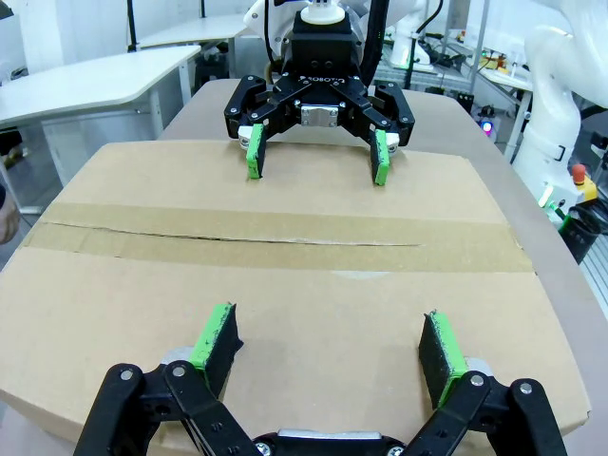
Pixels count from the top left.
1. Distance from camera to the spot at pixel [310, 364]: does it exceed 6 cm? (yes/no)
Yes
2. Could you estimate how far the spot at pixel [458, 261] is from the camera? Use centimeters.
Roughly 18.9 cm
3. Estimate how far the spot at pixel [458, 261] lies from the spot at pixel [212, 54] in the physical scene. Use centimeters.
Roughly 274.3 cm
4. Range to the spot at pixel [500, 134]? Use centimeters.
Roughly 205.3 cm
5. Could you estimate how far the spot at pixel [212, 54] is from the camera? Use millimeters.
Roughly 2392 mm
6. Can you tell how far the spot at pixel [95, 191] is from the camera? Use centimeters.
Roughly 23.3 cm
